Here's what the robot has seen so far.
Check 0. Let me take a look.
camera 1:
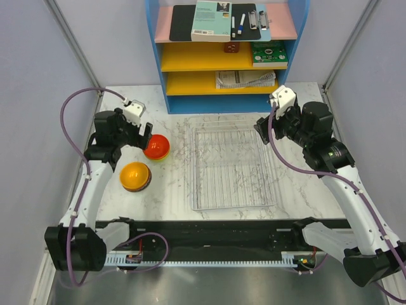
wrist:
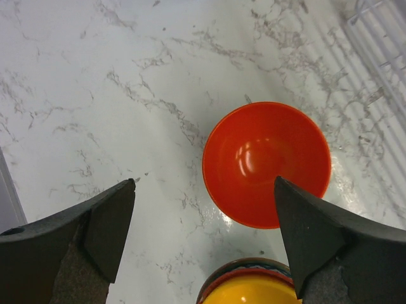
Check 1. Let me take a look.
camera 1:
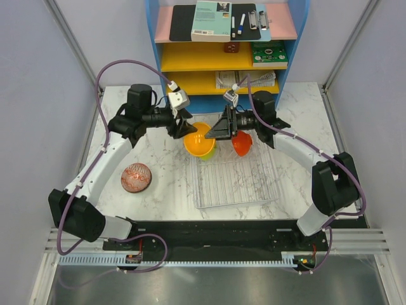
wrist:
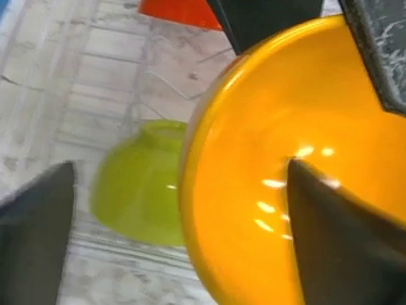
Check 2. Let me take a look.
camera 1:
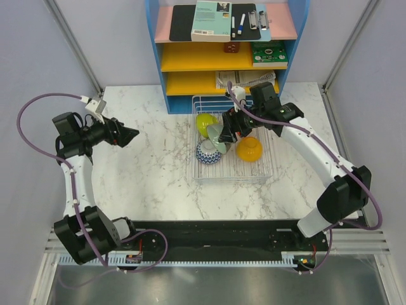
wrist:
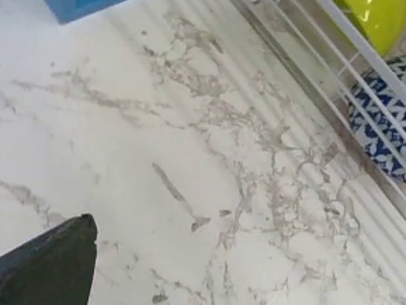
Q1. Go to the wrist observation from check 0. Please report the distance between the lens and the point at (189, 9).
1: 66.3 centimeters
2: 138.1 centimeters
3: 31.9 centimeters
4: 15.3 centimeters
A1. 3

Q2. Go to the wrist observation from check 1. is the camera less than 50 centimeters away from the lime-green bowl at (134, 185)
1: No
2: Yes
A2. 2

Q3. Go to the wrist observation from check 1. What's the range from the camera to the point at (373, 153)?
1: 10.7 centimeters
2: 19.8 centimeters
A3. 2

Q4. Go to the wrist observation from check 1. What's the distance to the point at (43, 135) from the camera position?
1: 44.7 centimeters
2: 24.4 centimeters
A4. 1

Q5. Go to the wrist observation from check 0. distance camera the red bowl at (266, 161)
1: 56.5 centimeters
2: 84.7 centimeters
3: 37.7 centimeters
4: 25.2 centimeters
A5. 4

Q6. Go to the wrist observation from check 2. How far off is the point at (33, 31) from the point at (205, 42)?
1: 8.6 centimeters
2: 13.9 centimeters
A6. 2

